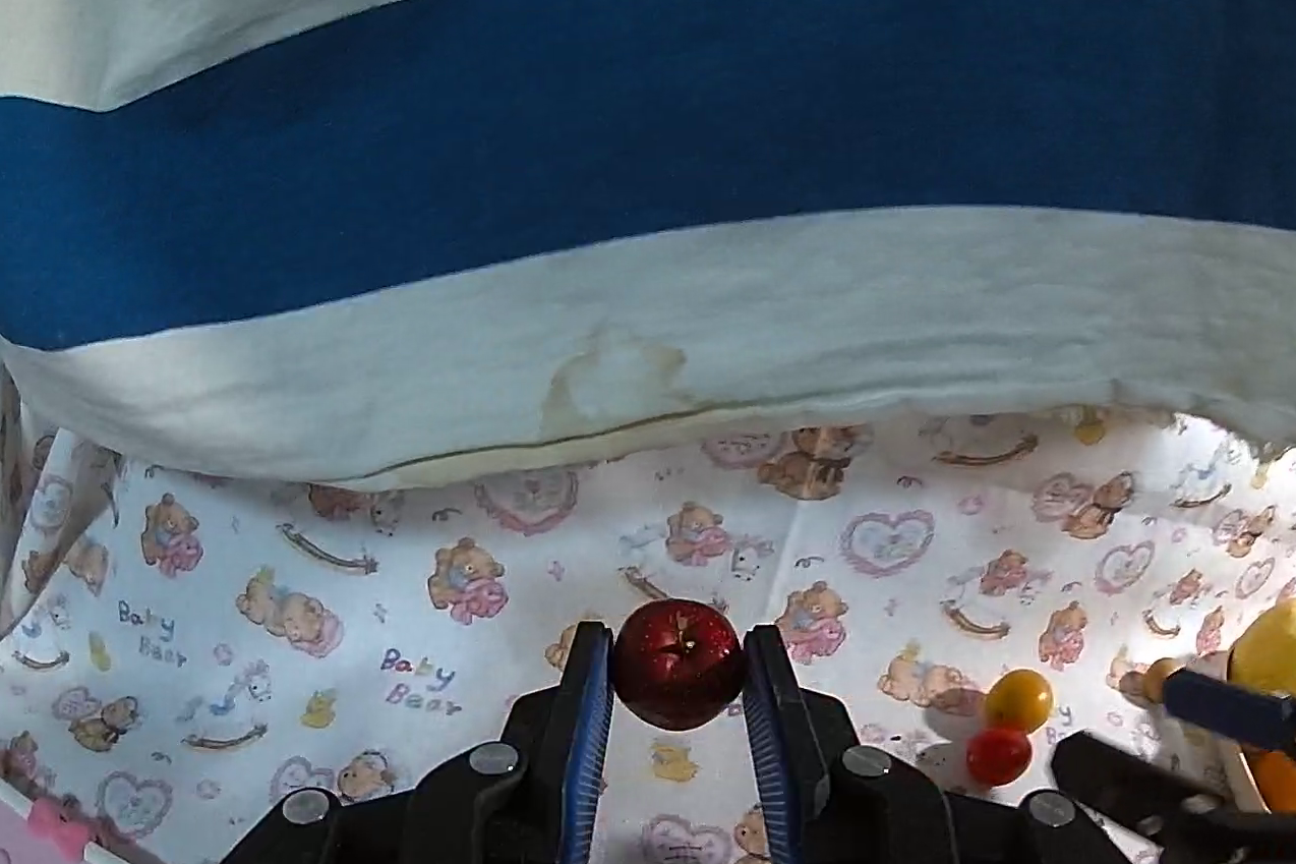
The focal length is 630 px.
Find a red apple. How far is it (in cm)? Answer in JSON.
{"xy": [676, 661], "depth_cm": 11.1}
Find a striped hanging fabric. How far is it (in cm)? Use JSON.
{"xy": [674, 107], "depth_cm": 10.2}
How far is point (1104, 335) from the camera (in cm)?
11.1
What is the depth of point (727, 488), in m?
0.211
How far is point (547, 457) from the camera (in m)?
0.126
